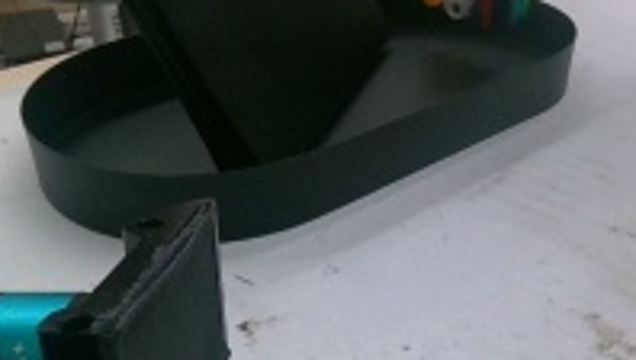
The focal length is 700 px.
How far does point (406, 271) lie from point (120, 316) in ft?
0.58

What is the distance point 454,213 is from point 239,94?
0.10 m

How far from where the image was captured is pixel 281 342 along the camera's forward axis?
8.46 inches

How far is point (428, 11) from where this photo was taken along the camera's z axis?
45.5 cm

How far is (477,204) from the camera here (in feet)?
0.92

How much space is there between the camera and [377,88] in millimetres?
377

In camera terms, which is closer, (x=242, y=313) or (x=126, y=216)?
(x=242, y=313)

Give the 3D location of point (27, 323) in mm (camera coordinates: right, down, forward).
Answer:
(-32, 16, 79)

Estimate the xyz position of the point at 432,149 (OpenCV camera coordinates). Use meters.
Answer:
(0.050, -0.013, 0.302)

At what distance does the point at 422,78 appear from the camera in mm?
389

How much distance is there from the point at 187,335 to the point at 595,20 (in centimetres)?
46.3

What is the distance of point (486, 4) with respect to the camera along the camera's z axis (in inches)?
15.83

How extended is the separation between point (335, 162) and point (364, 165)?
0.64 inches

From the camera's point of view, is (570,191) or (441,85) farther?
(441,85)

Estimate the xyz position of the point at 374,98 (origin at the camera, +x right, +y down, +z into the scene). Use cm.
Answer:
(3.0, -4.2, 36.7)

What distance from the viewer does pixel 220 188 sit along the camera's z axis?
250 millimetres

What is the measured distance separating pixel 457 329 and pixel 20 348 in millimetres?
161

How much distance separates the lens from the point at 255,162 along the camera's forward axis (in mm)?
278

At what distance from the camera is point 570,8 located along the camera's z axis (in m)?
0.51

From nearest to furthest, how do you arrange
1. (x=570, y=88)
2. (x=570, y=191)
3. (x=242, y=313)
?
(x=242, y=313)
(x=570, y=191)
(x=570, y=88)

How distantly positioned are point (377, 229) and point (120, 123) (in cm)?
15.2

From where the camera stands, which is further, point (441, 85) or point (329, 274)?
point (441, 85)

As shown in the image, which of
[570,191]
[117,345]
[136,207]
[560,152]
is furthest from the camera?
[560,152]
